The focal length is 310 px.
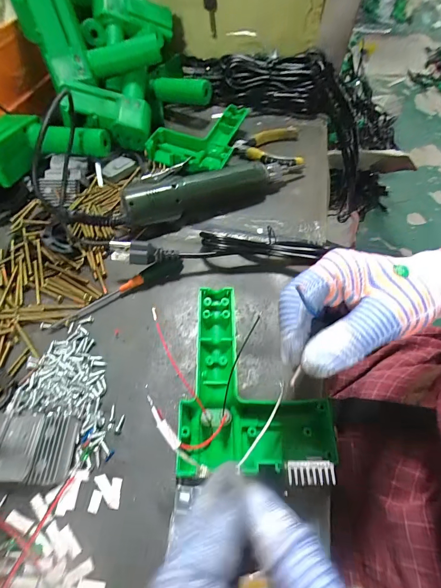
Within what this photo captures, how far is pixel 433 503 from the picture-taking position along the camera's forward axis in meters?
0.256

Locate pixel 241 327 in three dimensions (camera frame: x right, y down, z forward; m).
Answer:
(0.021, 0.033, 0.307)

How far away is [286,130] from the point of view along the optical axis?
48.9 cm

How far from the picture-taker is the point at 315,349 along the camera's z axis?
176 mm

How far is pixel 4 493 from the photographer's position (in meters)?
0.233

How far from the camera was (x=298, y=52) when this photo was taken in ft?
1.789

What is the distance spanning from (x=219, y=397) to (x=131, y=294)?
0.148 metres

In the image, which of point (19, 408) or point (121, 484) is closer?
point (121, 484)

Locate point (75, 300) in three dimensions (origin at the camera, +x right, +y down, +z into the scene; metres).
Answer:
(-0.153, 0.006, 0.322)

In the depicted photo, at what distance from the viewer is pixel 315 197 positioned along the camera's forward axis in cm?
43.1

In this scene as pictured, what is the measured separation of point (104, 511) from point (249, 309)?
0.207 m

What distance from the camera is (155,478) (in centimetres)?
23.8

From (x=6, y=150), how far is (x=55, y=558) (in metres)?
0.425

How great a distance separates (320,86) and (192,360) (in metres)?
0.532

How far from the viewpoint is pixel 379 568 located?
0.276m

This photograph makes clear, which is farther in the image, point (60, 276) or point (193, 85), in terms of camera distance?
point (193, 85)

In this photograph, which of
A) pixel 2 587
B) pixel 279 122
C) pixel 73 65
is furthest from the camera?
pixel 279 122

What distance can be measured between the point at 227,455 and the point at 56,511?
13.1cm

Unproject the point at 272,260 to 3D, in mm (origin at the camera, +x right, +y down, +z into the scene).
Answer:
(60, -38, 352)

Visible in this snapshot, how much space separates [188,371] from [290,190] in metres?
0.290

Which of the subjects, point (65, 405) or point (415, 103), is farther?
point (415, 103)

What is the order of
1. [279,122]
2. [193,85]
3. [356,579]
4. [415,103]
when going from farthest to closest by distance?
[415,103]
[279,122]
[193,85]
[356,579]

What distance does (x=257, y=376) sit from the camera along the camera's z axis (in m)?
0.282
